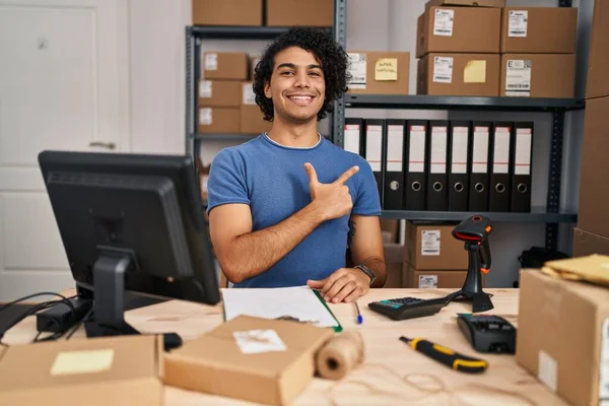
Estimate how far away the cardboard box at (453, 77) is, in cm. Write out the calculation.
Edges: (417, 74), (499, 74)
True size ≈ 32.9 cm
Apparent size = 499 − 417 = 82 px
Focal length ≈ 530 px
Distance from the camera = focal length × true size ÷ apparent size = 530 × 32.9 ÷ 82 = 212.6 cm
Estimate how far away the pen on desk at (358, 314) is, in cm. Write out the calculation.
Edges: (355, 300), (360, 324)
True size ≈ 4.8 cm
Apparent size = √((360 − 355)² + (324 − 300)²) = 25 px
Distance from the camera = focal length × true size ÷ apparent size = 530 × 4.8 ÷ 25 = 101.8 cm
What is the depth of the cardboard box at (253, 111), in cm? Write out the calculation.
Edges: (251, 82), (251, 134)
True size ≈ 28.6 cm
Apparent size = 134 − 82 = 52 px
Distance from the camera = focal length × true size ÷ apparent size = 530 × 28.6 ÷ 52 = 291.5 cm
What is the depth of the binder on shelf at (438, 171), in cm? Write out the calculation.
Edges: (438, 120), (436, 210)
True size ≈ 35.9 cm
Apparent size = √((438 − 436)² + (210 − 120)²) = 90 px
Distance from the camera = focal length × true size ÷ apparent size = 530 × 35.9 ÷ 90 = 211.4 cm
